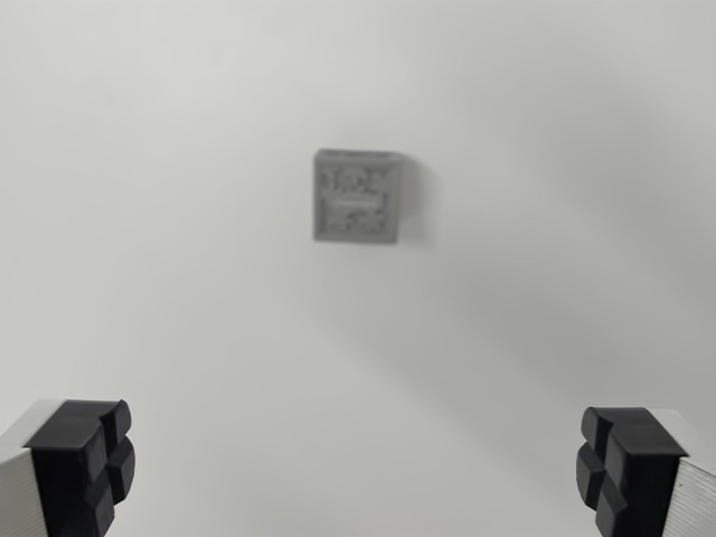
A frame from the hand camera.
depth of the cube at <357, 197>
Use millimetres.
approx. 355 millimeters

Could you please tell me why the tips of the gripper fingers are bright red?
They're black, not red.

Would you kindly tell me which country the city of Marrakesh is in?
Marrakesh is in Morocco.

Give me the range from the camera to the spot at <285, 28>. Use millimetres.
approx. 378 millimeters

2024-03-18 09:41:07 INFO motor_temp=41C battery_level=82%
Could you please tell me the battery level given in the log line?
The battery level is 82%.

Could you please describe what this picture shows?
A small grey block with a raised pattern on its top sits on a plain pale surface, with two black-tipped gripper fingers at the lower corners.

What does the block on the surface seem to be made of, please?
It seems to be made of moulded plastic, though the blur makes it hard to be sure.

